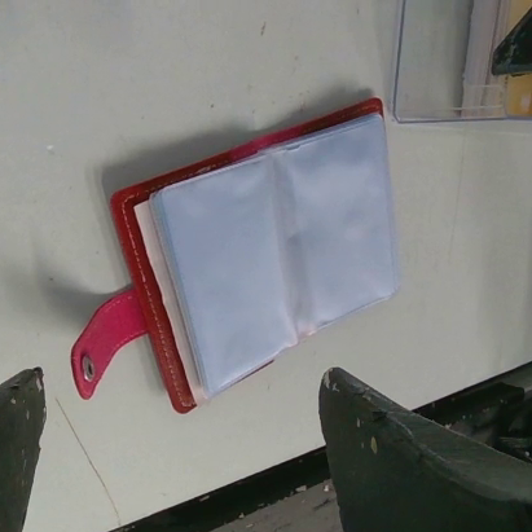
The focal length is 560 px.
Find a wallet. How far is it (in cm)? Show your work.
Position in the image: (256, 232)
Edges: (198, 164), (271, 360)
Size in pixels = sqrt((271 - 198)^2 + (360 - 164)^2) = 209 px
True size ≈ 9.9 cm
Distance from the camera = focal length * true size / size in pixels = 560 * 9.9 / 209 = 26.5 cm
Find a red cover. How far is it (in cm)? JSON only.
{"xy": [135, 194], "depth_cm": 21.8}
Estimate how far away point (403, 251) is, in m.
0.325
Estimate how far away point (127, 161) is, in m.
0.222
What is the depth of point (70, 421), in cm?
23.6
